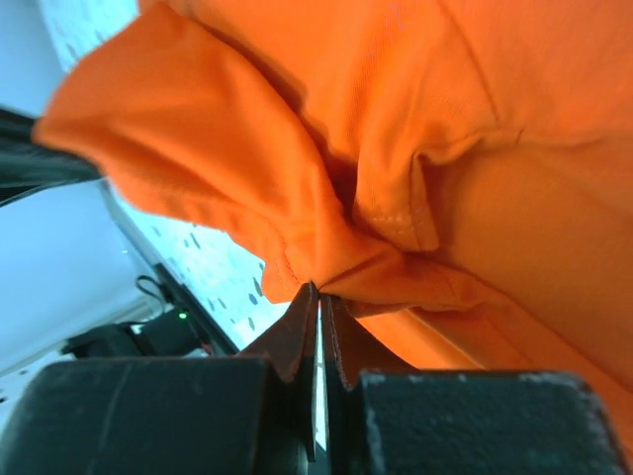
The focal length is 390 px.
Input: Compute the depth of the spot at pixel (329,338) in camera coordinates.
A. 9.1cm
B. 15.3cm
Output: A. 9.1cm
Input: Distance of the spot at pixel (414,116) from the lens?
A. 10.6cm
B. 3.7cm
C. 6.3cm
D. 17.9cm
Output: A. 10.6cm
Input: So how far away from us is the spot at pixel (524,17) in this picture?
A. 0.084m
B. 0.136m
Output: A. 0.084m
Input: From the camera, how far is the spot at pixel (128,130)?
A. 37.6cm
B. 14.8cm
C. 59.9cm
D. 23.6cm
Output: B. 14.8cm
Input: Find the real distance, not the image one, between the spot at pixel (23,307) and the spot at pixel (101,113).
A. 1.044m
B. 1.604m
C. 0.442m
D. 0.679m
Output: D. 0.679m
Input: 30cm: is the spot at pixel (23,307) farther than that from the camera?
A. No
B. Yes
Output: B. Yes
